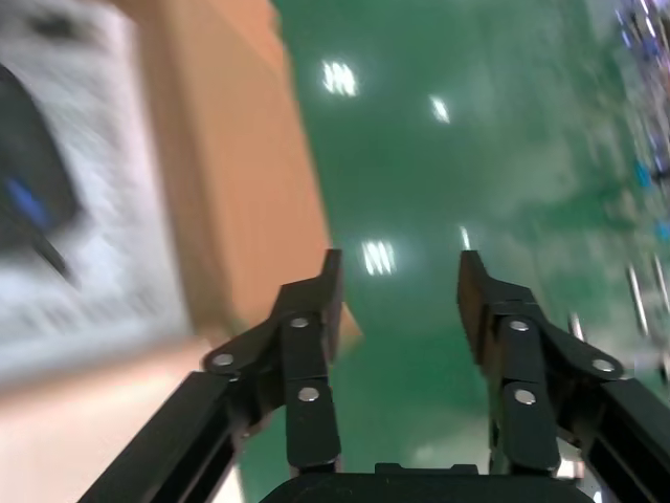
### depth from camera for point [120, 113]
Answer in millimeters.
I'd estimate 289 millimeters.

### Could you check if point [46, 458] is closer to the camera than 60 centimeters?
yes

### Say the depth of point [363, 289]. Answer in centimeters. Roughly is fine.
I'd estimate 41 centimeters.

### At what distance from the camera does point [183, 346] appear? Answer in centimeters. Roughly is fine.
It's roughly 29 centimeters from the lens.

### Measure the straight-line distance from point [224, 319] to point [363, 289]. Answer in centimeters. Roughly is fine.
Just about 15 centimeters.

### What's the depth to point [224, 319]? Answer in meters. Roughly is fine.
I'd say 0.29 meters.

